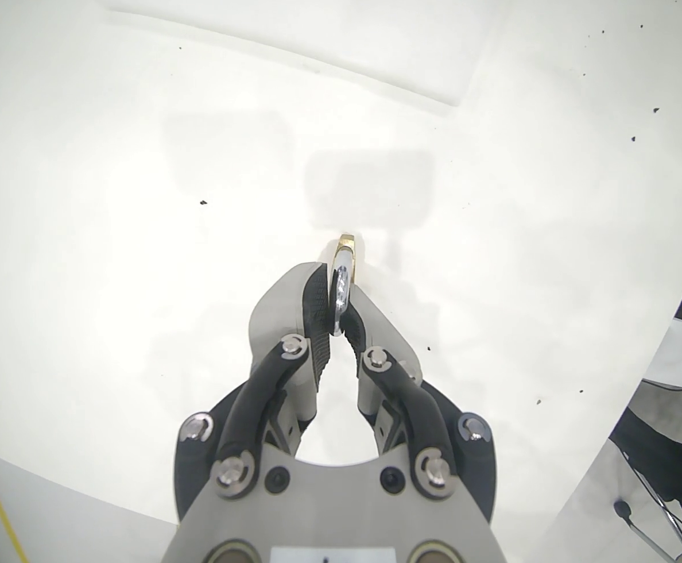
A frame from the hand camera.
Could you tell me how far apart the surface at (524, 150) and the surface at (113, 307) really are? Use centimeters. Roughly 26.5 cm.
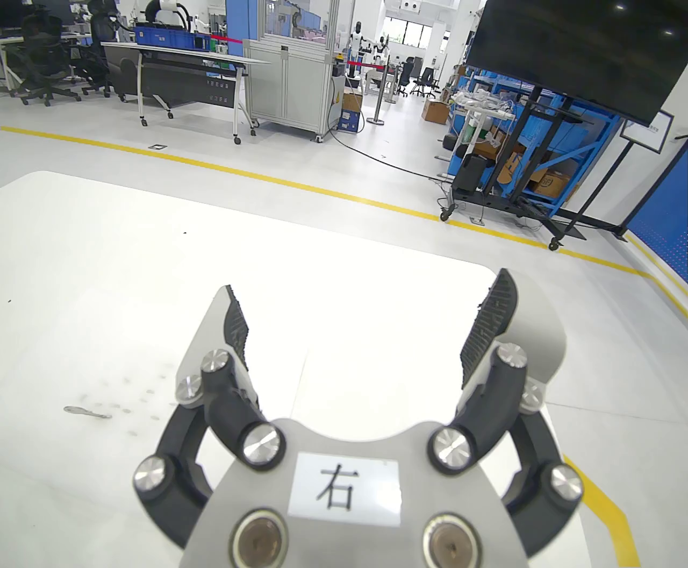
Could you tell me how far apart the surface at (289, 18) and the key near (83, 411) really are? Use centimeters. Roughly 362.3 cm.
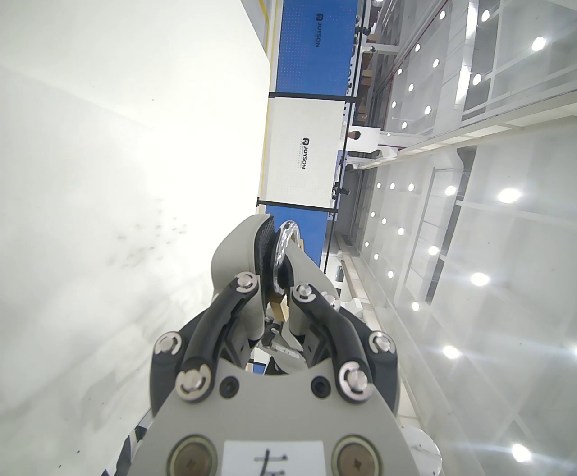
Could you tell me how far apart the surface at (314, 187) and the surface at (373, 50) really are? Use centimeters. Roughly 1215.4 cm.
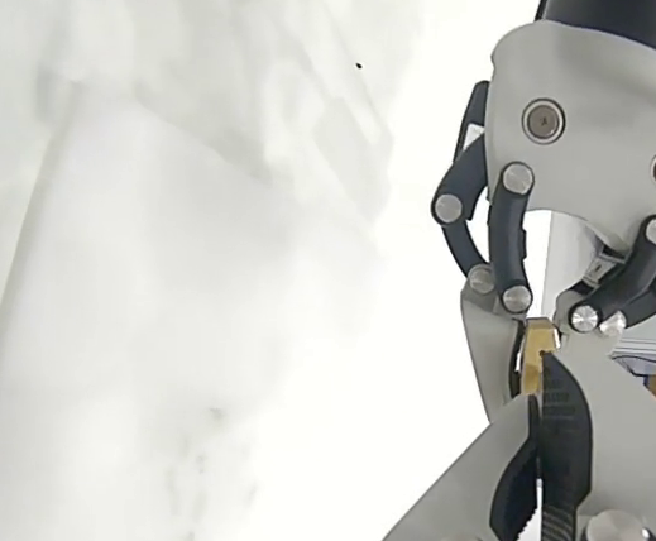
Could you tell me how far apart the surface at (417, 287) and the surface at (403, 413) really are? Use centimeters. Roughly 7.3 cm.
